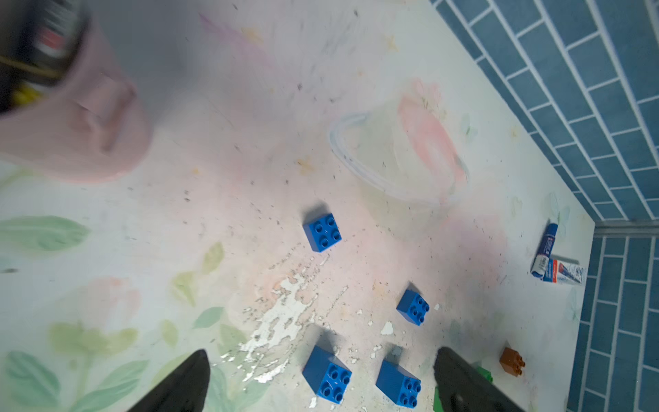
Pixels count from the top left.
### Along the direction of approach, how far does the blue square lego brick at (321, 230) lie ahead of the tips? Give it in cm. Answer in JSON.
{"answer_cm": 15.4}

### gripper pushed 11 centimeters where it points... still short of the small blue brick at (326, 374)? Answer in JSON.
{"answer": false}

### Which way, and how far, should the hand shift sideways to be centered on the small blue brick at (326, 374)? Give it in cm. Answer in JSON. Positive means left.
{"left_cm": -0.4}

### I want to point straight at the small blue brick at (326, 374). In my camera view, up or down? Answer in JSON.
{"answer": "down"}

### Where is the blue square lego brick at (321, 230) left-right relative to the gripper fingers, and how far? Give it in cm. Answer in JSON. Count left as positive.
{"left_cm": 0.1}

